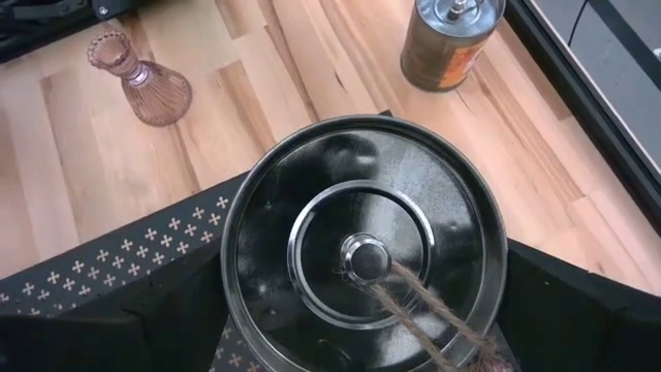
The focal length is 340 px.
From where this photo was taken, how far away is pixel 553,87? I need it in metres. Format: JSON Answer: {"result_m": 0.356}
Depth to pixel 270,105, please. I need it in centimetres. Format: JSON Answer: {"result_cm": 37.0}
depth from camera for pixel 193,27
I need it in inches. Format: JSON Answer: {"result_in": 15.8}
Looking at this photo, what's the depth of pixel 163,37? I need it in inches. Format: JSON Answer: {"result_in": 15.8}
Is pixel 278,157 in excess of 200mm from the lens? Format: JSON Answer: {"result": false}
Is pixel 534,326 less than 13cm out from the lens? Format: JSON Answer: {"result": true}
